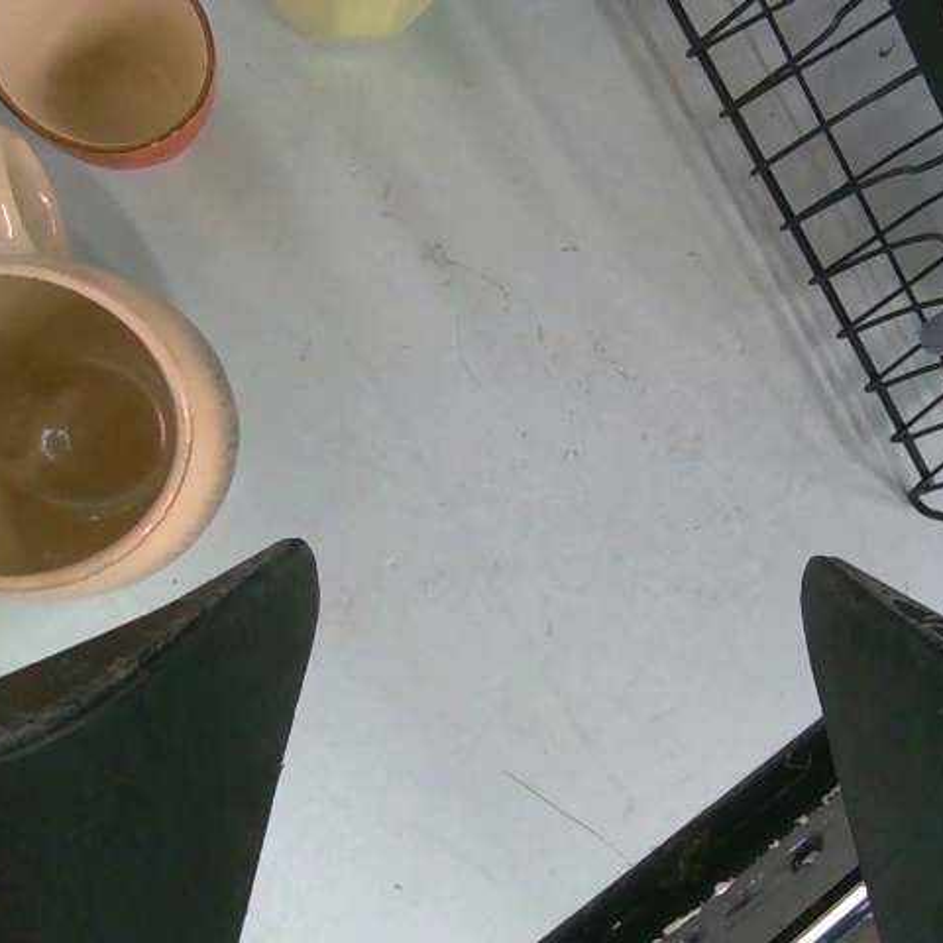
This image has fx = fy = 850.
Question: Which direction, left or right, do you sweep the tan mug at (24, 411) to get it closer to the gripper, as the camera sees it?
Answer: right

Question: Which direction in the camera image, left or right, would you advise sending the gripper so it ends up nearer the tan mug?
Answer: left

